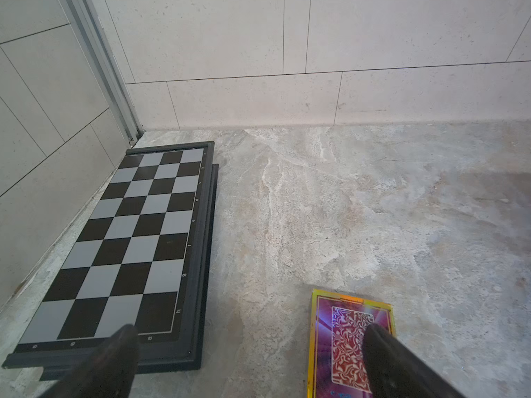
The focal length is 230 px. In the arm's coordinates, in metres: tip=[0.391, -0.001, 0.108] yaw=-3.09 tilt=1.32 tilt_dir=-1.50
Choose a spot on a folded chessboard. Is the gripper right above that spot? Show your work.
Folded chessboard: pixel (136, 240)
Where the gripper would land: (268, 386)
Gap right in the picture ≈ -0.114 m
Gap up in the picture ≈ 0.097 m
Picture right, in the arm's axes = (cos(yaw), sin(yaw)) = (cos(-3.09), sin(-3.09)) = (-0.999, -0.052)
Picture up, in the arm's axes = (-sin(yaw), cos(yaw)) = (0.052, -0.999)
Move = gap right × picture right + gap up × picture up = -0.114 × (-0.999, -0.052) + 0.097 × (0.052, -0.999) = (0.119, -0.091) m
Target = tip + move = (0.391, -0.001) + (0.119, -0.091) = (0.510, -0.092) m
Distance to move = √(0.119² + (-0.091)²) = 0.150 m
Lined up (within 0.02 m)? 0.150 ≥ 0.02, so no
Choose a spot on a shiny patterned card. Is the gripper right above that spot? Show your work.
Shiny patterned card: pixel (350, 341)
Where the gripper would land: (268, 386)
Gap right in the picture ≈ 0.059 m
Gap up in the picture ≈ 0.019 m
Picture right, in the arm's axes = (cos(yaw), sin(yaw)) = (cos(-3.09), sin(-3.09)) = (-0.999, -0.052)
Picture up, in the arm's axes = (-sin(yaw), cos(yaw)) = (0.052, -0.999)
Move = gap right × picture right + gap up × picture up = 0.059 × (-0.999, -0.052) + 0.019 × (0.052, -0.999) = (-0.058, -0.022) m
Target = tip + move = (0.391, -0.001) + (-0.058, -0.022) = (0.333, -0.023) m
Distance to move = √((-0.058)² + (-0.022)²) = 0.062 m
Lined up (within 0.02 m)? 0.062 ≥ 0.02, so no
